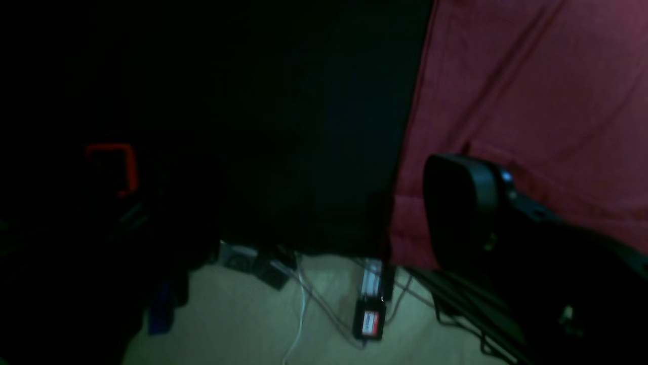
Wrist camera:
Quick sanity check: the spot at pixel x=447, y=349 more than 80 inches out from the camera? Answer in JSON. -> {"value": false}
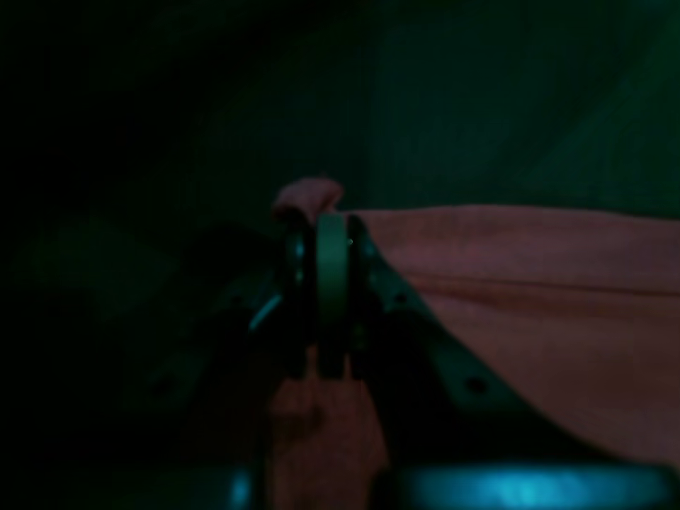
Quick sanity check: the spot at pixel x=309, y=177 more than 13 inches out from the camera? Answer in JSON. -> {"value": false}
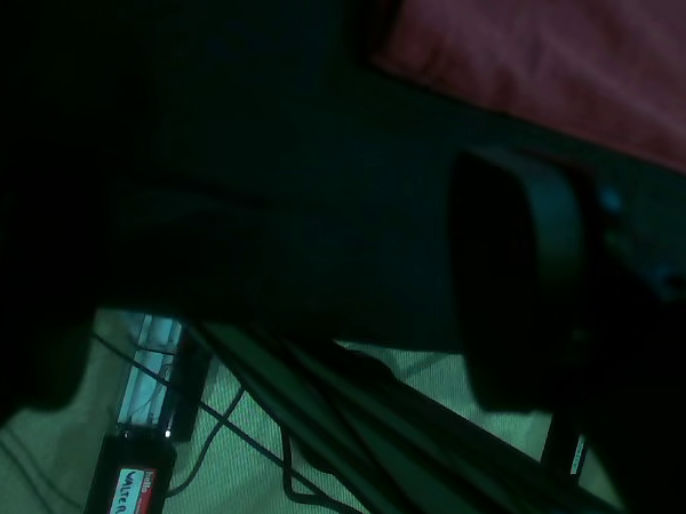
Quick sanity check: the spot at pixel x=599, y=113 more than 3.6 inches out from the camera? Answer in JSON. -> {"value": true}
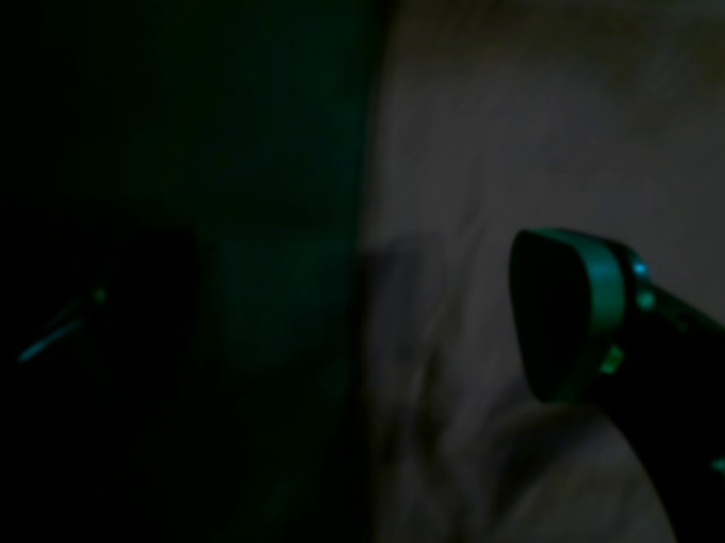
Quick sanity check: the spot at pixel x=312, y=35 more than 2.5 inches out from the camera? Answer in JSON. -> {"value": true}
